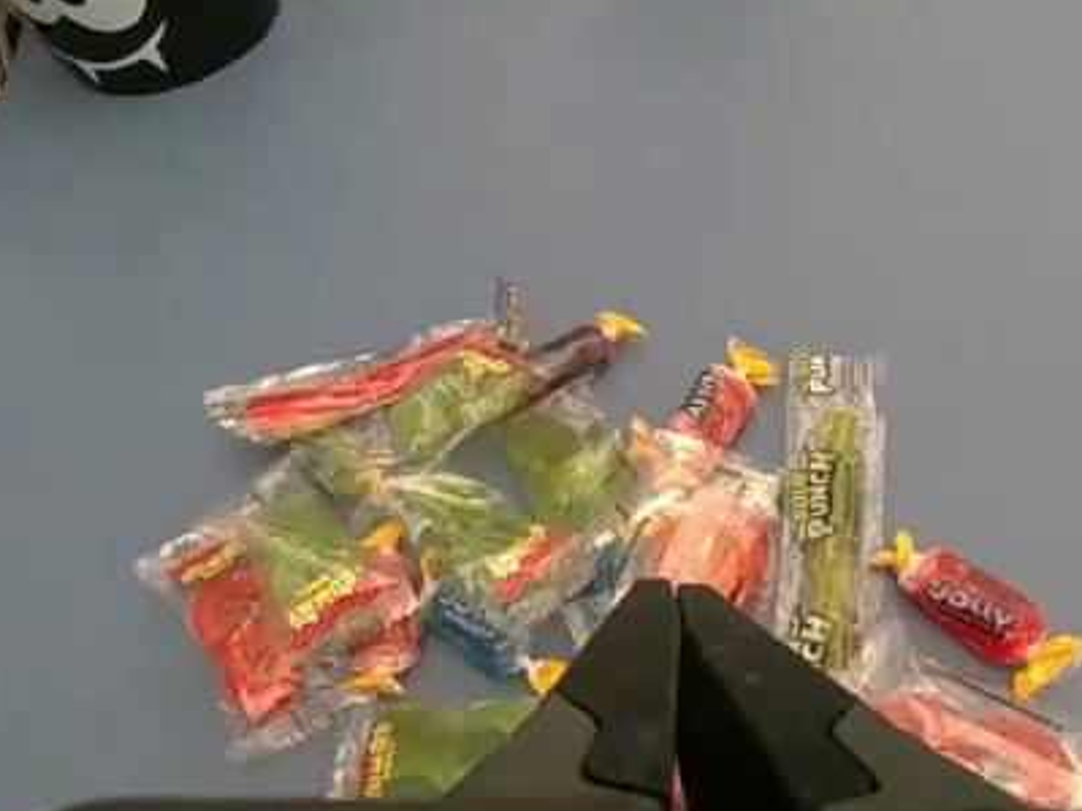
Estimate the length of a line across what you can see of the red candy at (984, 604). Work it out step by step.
Actual span ≈ 1.8 cm
Edge pixels: (959, 638), (1002, 582)
Apparent span = sqrt((1002 - 959)^2 + (638 - 582)^2) = 71 px
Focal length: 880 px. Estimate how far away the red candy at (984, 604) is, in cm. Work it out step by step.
Depth = focal length * actual span / apparent span = 880 * 1.8 / 71 = 22.3 cm
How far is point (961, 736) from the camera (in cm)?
20.4
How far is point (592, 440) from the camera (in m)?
0.252
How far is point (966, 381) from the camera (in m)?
0.262
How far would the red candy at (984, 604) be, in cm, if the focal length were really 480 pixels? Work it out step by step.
Depth = focal length * actual span / apparent span = 480 * 1.8 / 71 = 12.2 cm
